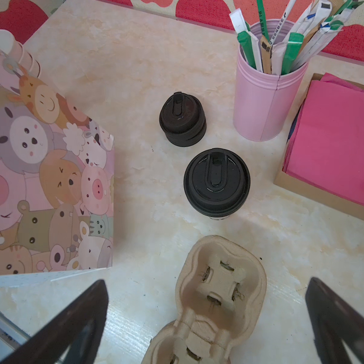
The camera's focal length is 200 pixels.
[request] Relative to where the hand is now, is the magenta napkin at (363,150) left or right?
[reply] right
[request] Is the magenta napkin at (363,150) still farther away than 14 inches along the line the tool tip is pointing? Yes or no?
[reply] no
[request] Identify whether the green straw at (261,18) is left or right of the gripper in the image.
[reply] right
